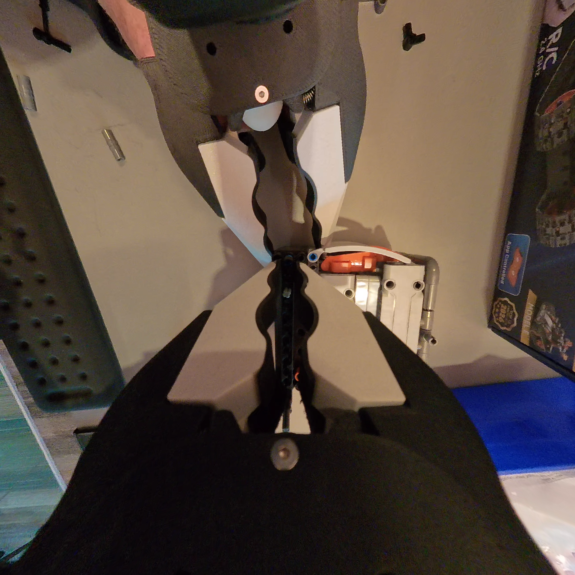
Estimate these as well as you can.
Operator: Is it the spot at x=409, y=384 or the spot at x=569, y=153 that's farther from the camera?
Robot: spot at x=569, y=153
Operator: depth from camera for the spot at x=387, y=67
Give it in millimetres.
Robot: 195
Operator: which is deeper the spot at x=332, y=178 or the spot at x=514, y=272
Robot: spot at x=514, y=272
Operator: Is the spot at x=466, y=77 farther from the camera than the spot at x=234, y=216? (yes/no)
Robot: yes
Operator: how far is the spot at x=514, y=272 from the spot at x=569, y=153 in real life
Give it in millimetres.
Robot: 93
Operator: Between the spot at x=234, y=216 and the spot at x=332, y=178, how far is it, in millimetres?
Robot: 62
